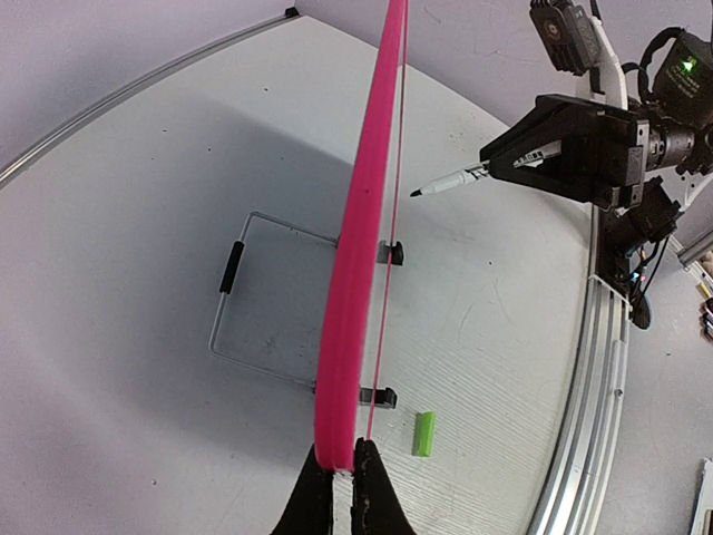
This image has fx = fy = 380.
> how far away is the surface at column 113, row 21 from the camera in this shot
38.3 cm
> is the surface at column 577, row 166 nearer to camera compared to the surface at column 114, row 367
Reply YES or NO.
YES
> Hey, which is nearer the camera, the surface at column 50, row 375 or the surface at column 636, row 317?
the surface at column 50, row 375
